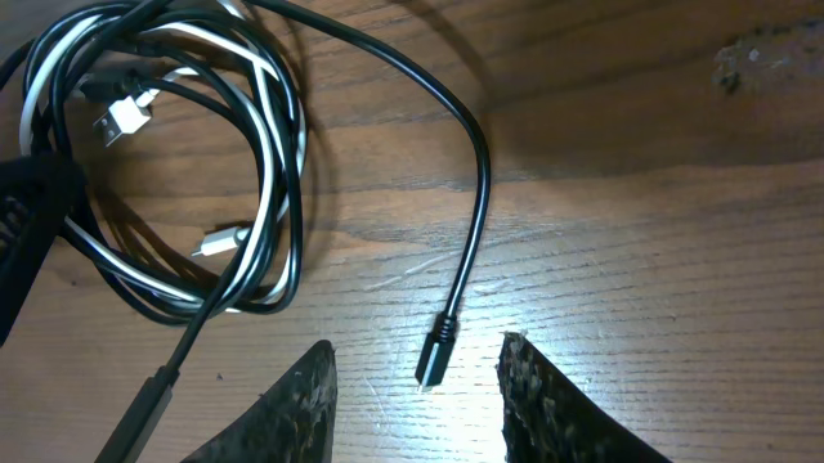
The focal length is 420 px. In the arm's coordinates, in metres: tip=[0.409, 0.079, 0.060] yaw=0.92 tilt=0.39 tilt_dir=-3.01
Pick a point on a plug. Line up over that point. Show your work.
Plug: pixel (439, 345)
Where the gripper would land: (458, 296)
Error right in the image ≈ -0.006 m
Error up in the image ≈ -0.020 m
Image right, in the arm's axes = (cos(yaw), sin(yaw)) = (cos(0.92), sin(0.92)) = (0.606, 0.796)
Image up, in the arm's axes = (-sin(yaw), cos(yaw)) = (-0.796, 0.606)
Move = error right × image right + error up × image up = -0.006 × (0.606, 0.796) + (-0.020) × (-0.796, 0.606) = (0.012, -0.017) m
Target = tip + move = (0.409, 0.079) + (0.012, -0.017) = (0.421, 0.062) m
Length of the move = √(0.012² + (-0.017)²) = 0.021 m
Already lined up (within 0.02 m)? 0.021 ≥ 0.02, so no
